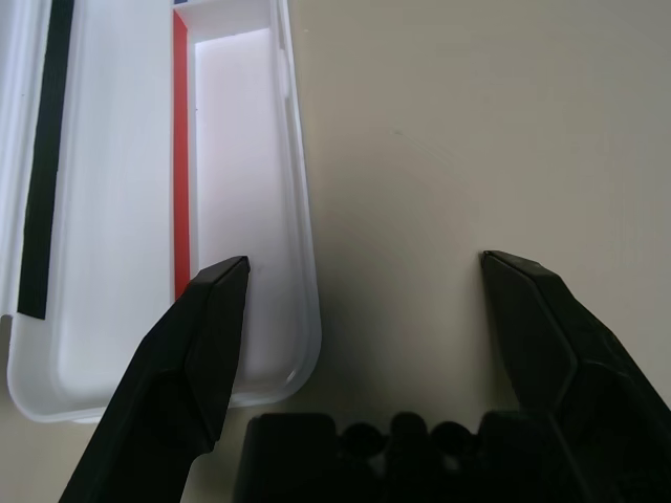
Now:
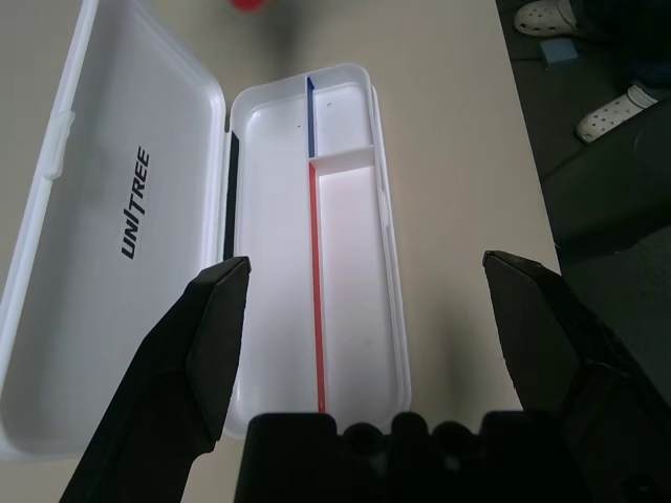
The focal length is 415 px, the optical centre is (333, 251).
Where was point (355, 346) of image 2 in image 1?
hidden
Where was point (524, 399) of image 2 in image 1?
on the gripper
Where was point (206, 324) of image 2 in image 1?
on the gripper
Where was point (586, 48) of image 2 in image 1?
out of view
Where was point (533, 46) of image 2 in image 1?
out of view
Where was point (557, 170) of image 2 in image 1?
out of view
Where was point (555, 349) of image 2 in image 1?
on the gripper
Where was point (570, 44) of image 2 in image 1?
out of view
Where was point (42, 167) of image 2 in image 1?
out of view
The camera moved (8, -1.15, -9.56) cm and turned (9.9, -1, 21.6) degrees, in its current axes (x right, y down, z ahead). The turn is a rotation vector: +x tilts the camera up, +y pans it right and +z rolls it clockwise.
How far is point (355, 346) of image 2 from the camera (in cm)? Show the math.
Match in image 1: hidden, so can't triangulate
Depth ≈ 18.7 cm
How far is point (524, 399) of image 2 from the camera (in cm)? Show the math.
Match in image 1: it moves with the camera, so can't triangulate
Depth ≈ 9.3 cm
